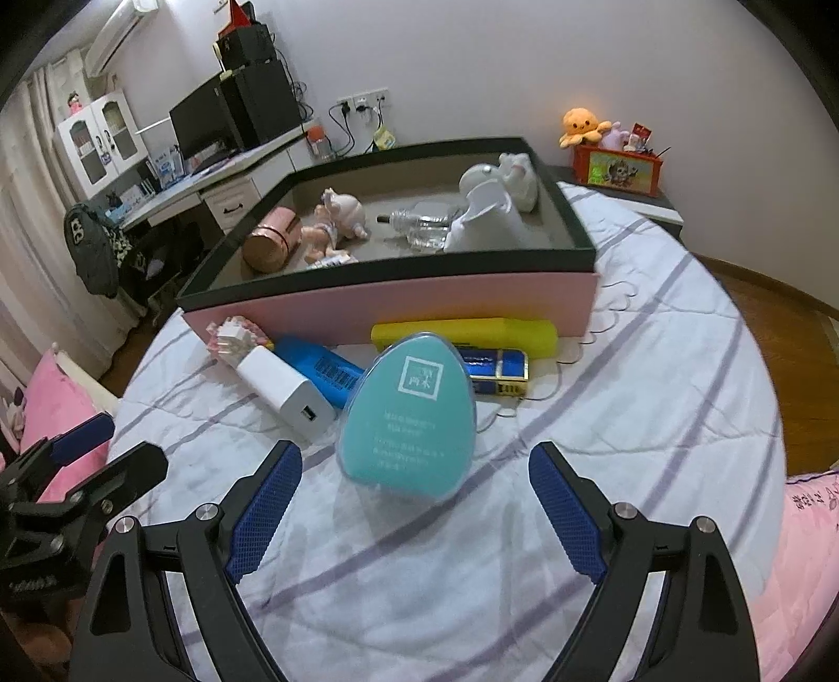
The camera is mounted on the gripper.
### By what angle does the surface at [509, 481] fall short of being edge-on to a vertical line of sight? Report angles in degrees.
90

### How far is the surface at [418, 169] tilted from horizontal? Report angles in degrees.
78

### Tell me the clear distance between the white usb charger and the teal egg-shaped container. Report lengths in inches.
1.2

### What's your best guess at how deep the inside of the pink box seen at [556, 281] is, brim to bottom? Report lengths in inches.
2.0

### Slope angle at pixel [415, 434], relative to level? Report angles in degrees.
22

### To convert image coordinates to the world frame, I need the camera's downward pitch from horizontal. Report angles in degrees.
48

